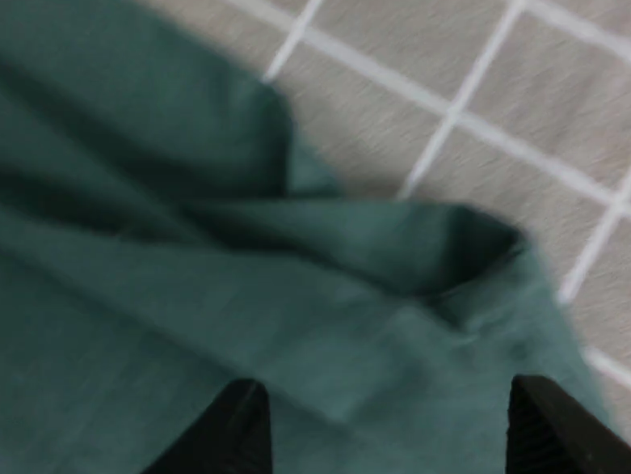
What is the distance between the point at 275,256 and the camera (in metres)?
0.181

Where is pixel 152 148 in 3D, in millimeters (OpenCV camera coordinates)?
(-42, -23, 193)

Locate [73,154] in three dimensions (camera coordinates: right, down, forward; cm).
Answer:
(-6.2, -2.1, 19.5)

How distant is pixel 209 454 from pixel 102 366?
110 mm

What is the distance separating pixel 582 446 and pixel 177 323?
0.386 feet

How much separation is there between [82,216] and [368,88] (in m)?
0.081

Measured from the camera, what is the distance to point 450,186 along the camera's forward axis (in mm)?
187

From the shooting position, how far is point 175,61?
19.5 centimetres

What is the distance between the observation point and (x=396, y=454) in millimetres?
177

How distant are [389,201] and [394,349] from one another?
3.6 centimetres

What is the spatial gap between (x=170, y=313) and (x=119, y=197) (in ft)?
0.109

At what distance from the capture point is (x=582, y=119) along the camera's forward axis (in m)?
0.187

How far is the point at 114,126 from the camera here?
19.4cm

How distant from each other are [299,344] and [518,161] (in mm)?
73

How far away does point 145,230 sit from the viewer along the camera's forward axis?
0.190 metres

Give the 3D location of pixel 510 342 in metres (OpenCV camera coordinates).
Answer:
(0.047, 0.026, 0.175)

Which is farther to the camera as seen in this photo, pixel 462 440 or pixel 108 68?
pixel 108 68

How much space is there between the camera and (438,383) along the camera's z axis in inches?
6.85

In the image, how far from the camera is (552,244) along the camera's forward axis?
182 mm
